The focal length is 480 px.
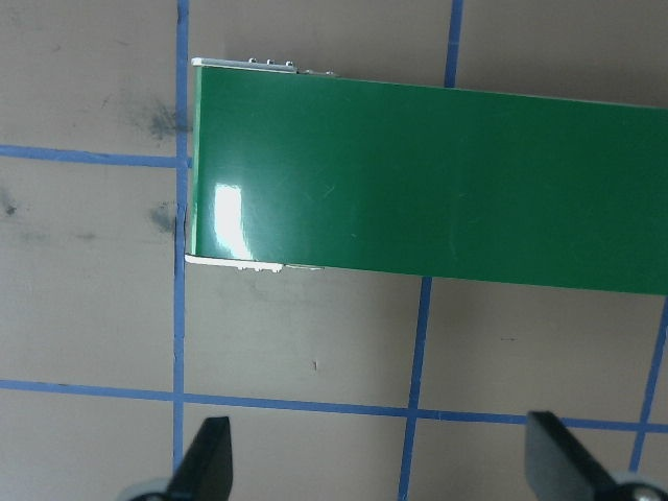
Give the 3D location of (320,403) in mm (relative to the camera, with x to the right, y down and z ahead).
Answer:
(-20, 162, 501)

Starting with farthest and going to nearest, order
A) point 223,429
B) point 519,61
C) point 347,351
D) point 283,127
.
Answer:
point 347,351
point 519,61
point 283,127
point 223,429

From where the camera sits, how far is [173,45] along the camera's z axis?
1.434 ft

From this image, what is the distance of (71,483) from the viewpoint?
1.703 ft

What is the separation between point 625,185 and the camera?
395 mm

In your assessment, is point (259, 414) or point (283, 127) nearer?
point (283, 127)

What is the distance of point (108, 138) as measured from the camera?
45.2cm

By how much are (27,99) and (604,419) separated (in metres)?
0.653

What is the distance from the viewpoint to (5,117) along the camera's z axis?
0.449 m

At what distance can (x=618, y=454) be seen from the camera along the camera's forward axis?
0.512 m

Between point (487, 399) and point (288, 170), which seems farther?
point (487, 399)

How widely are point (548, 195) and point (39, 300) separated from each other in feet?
1.604

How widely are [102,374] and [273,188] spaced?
0.281m

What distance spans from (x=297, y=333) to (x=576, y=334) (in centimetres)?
28.2

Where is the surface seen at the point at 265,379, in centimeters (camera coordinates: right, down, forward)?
(-7.6, 13.6, 49.7)

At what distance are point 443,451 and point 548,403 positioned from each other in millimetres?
121

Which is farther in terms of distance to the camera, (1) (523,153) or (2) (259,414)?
(2) (259,414)

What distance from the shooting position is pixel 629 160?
1.288 feet

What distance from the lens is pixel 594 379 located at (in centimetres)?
49.6

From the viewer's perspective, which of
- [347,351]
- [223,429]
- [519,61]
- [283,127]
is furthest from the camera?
[347,351]

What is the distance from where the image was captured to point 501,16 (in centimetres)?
43.3

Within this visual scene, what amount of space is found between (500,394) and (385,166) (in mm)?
275

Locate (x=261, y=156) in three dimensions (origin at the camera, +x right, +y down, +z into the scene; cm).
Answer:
(-6.3, -7.3, 38.7)
